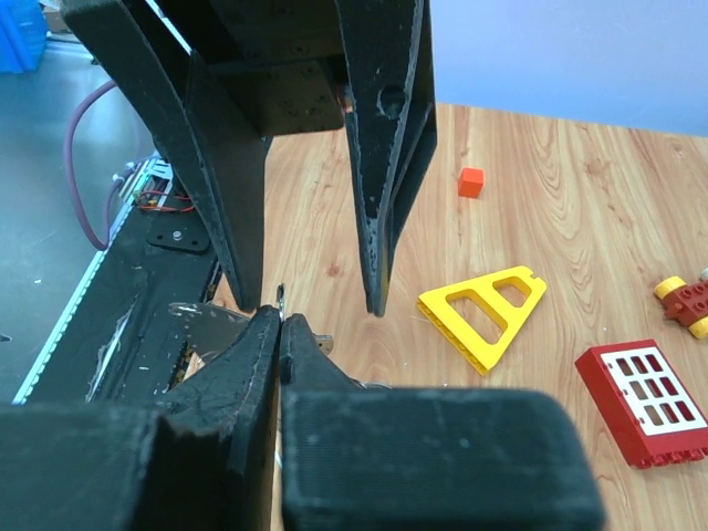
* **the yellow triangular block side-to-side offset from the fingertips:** 0.172m right
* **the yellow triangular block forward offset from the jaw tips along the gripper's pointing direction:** 0.138m
